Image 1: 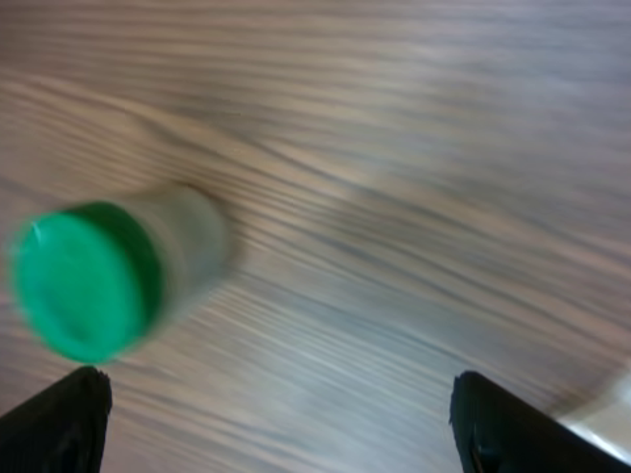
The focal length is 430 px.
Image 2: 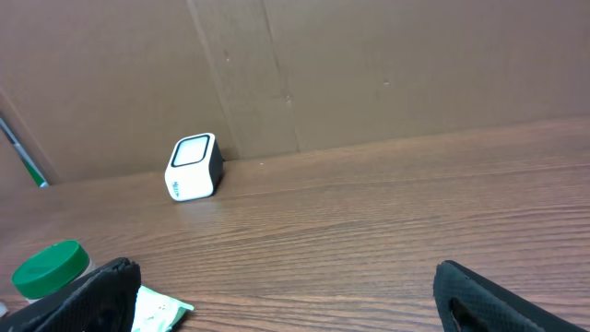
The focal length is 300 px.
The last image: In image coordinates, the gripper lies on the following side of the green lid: right.
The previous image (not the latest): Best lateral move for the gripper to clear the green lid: right.
